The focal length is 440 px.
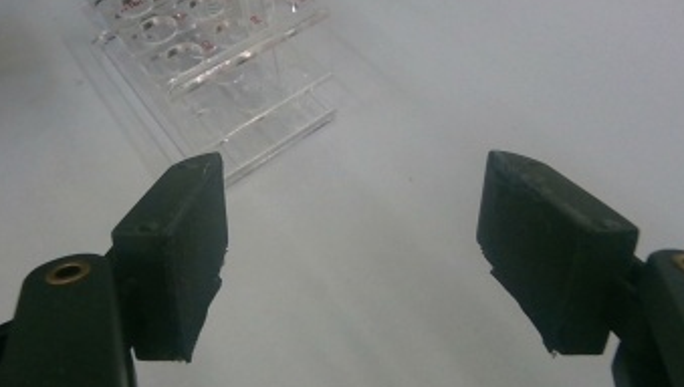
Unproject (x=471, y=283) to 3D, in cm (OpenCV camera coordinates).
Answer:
(5.7, 4.0, 19.7)

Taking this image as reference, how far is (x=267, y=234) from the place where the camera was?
0.211m

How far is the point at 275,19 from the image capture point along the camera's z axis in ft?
0.610

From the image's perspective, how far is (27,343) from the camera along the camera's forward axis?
0.054 metres

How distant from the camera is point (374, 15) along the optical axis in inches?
11.54

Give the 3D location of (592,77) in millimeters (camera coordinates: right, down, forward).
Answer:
(145, -67, 259)

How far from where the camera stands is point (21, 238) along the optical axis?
0.700ft

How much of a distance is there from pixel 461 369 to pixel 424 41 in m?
0.195

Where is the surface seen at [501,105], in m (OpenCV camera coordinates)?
(0.089, -0.049, 0.249)

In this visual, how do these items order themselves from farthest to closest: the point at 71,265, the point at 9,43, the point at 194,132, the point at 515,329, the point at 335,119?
the point at 9,43 → the point at 335,119 → the point at 194,132 → the point at 515,329 → the point at 71,265

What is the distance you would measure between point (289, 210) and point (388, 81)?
0.102 m

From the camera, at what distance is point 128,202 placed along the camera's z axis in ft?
0.729

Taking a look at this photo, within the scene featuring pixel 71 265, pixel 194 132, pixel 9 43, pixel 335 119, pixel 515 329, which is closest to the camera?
pixel 71 265

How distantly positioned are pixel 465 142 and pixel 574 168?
0.055 m

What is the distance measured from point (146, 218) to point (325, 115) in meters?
0.177

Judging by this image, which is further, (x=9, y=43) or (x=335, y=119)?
(x=9, y=43)

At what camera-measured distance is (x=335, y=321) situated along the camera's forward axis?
0.189 metres

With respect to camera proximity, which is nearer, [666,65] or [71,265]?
[71,265]

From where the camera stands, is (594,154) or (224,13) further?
(594,154)

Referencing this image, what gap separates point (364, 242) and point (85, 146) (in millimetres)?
168

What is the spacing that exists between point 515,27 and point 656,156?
114mm

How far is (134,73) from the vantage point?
27.1 centimetres

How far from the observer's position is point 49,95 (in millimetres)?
264
